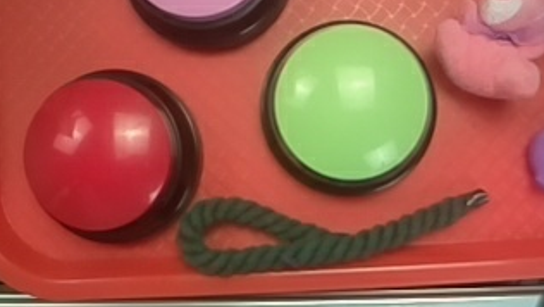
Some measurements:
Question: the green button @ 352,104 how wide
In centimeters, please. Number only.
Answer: 8.0

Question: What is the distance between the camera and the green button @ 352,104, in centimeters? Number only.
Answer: 26.4

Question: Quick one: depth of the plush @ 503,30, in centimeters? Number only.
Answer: 27.0

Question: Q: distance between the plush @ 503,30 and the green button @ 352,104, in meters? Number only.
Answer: 0.081

